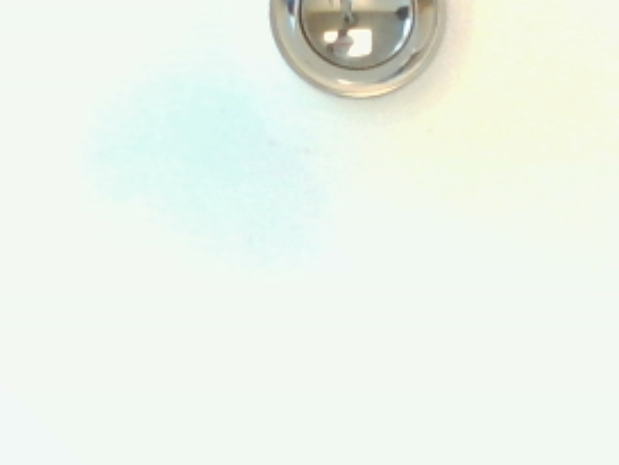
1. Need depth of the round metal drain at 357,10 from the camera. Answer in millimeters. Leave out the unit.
398
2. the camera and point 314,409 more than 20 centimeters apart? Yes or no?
yes
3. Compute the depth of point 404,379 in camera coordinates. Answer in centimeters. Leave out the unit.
40
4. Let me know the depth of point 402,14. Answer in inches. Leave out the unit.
16
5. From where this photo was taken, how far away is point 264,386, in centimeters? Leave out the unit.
40
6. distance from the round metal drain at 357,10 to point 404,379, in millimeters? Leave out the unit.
107
